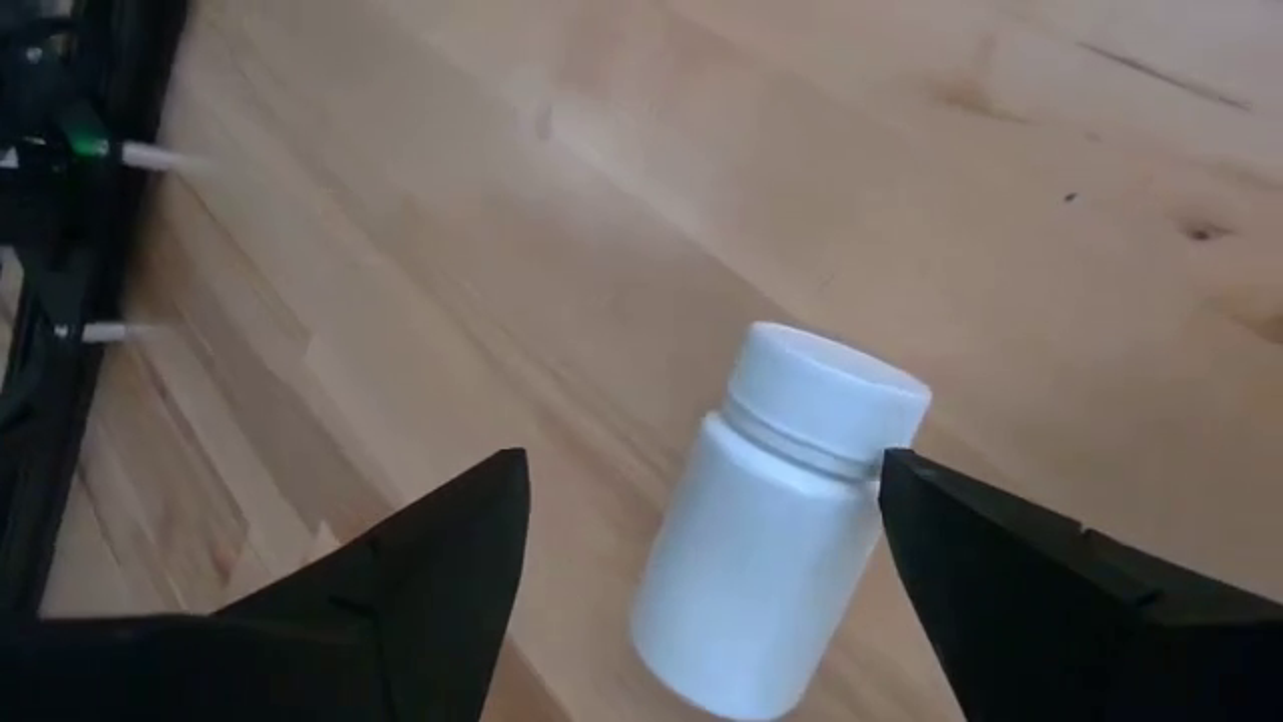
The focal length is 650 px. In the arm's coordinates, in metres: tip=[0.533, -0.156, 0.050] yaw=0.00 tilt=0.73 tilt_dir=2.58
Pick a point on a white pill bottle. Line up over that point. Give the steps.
White pill bottle: at (772, 526)
Where the gripper would land: (744, 464)
Gap right in the picture ≈ 0.004 m
Gap up in the picture ≈ -0.011 m
Picture right, in the arm's axes = (cos(yaw), sin(yaw)) = (cos(0.00), sin(0.00)) = (1.000, 0.000)
Picture up, in the arm's axes = (-sin(yaw), cos(yaw)) = (0.000, 1.000)
Move = gap right × picture right + gap up × picture up = 0.004 × (1.000, 0.000) + (-0.011) × (0.000, 1.000) = (0.004, -0.011) m
Target = tip + move = (0.533, -0.156) + (0.004, -0.011) = (0.537, -0.167) m
Distance to move = √(0.004² + (-0.011)²) = 0.012 m
Lined up already (within 0.02 m)? 0.012 < 0.02, so yes
